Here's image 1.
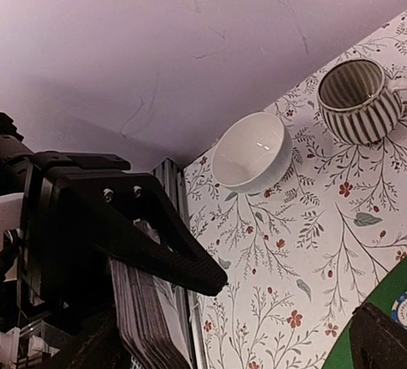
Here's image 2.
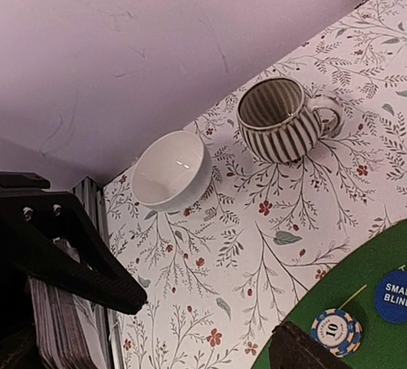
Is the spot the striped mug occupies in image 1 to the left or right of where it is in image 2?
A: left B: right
B
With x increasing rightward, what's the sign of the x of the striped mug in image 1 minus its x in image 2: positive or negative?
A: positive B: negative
A
